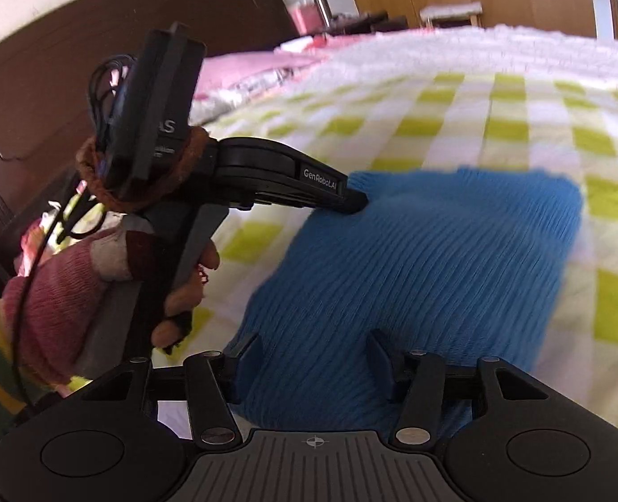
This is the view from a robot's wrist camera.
How do the spot at (261, 266) and the spot at (233, 164) compare, which is closer to the camera?
The spot at (233, 164)
How much distance lies between the spot at (504, 49) and the spot at (294, 164), point to point? Measure in inches.
31.3 inches
camera to the spot at (227, 274) longer than camera to the spot at (277, 120)?
Nope
Which one is farther, camera-wise: the spot at (294, 164) or the spot at (242, 360)?
The spot at (294, 164)
